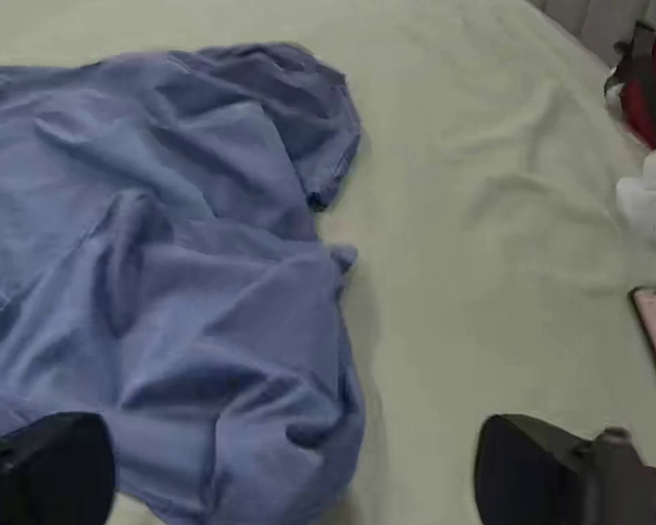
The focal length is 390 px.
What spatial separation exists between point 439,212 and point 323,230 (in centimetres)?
8.9

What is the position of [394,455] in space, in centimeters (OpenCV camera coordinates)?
(3.4, 9.5, 18.0)

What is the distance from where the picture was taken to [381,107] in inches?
14.20

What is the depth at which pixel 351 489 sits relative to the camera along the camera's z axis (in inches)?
6.60

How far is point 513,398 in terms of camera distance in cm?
20.3

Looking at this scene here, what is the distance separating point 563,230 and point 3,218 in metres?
0.43

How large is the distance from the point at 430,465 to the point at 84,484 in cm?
16.0

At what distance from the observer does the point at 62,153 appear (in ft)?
0.86

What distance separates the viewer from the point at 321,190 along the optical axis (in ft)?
0.88

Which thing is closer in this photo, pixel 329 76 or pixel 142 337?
pixel 142 337

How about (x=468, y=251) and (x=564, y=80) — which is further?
(x=564, y=80)

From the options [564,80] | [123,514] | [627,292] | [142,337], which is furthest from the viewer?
[564,80]

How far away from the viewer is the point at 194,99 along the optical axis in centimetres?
28.4

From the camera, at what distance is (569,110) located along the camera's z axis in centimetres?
41.7

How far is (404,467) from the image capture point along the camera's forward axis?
6.96 inches

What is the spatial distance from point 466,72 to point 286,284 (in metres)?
0.40

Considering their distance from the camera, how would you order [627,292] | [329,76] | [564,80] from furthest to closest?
[564,80] → [329,76] → [627,292]

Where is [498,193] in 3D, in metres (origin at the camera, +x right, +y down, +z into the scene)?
(0.140, -0.055, 0.303)

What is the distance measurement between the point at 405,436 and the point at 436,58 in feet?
1.47

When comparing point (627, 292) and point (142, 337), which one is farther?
point (627, 292)

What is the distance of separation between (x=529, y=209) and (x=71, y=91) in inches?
16.84

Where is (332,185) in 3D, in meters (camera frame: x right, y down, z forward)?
(0.004, -0.055, 0.276)

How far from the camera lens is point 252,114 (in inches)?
10.95
